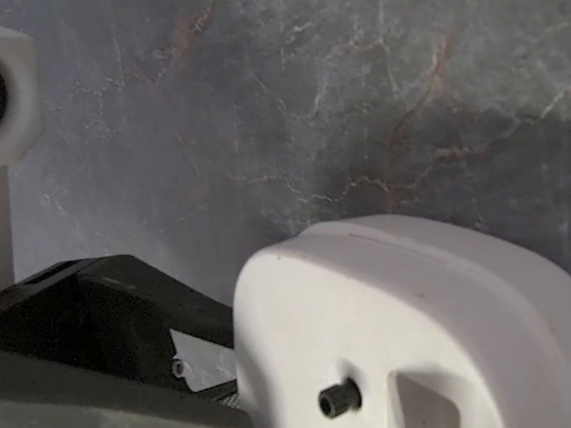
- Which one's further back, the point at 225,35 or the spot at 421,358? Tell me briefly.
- The point at 225,35 is deeper.
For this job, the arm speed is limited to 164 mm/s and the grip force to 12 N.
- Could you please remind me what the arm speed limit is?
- 164 mm/s
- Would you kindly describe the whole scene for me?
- A large, rounded white object with a small black knob-like part fills the lower right of the view. To its left is a dark, angular part, and part of another white object shows at the left edge. Behind them is a grey, marble-like surface with pale and rusty-brown veins.
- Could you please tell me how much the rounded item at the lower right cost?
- I'm sorry, but I can't tell its price from a photo.
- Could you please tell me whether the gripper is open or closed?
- I'm afraid it isn't clear from this view whether the gripper is open or closed.
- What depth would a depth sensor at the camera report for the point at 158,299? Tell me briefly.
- Maybe 0.179 metres.
